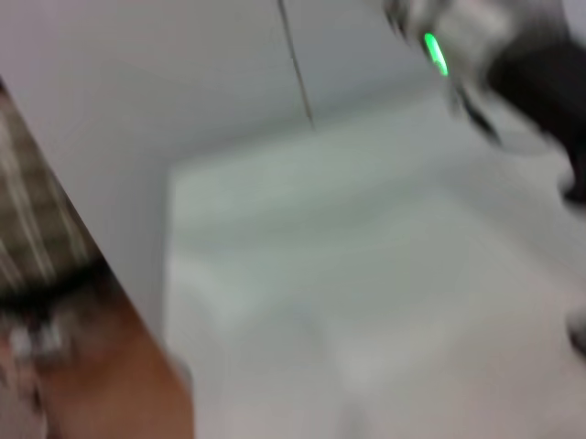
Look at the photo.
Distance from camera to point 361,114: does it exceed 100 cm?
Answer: no
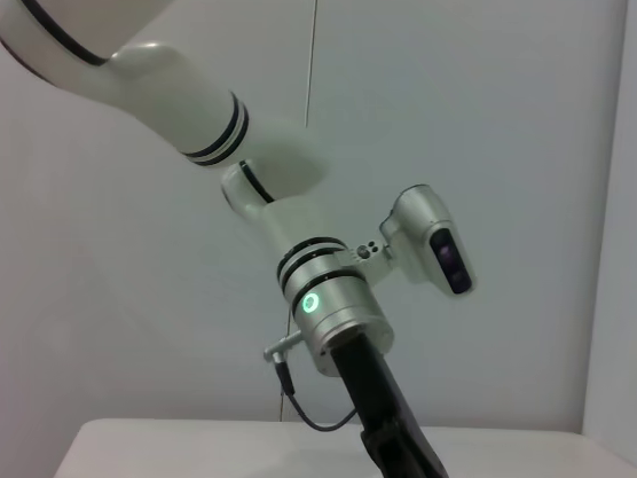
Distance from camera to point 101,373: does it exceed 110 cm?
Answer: no
